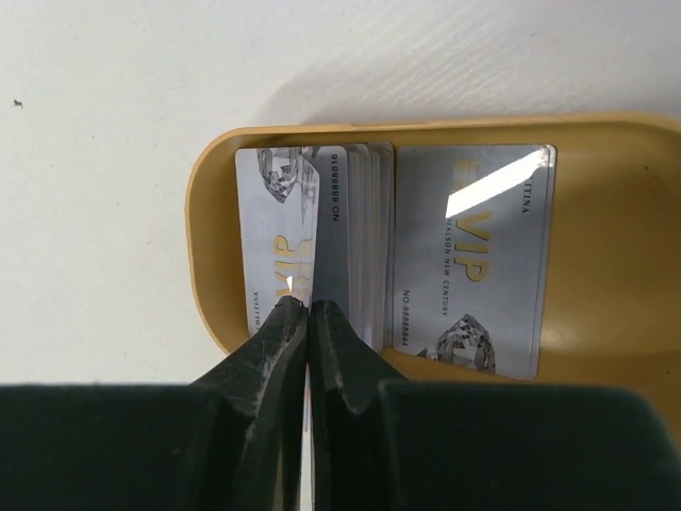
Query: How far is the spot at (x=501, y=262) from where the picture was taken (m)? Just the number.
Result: 0.169
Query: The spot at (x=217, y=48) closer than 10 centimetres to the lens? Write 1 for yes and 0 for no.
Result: 0
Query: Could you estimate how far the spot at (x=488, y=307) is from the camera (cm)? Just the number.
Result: 17.5
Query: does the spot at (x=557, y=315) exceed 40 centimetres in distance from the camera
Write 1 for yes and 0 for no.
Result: 0
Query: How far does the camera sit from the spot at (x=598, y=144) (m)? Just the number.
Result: 0.149
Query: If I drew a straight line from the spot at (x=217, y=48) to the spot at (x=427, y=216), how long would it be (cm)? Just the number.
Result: 13.4
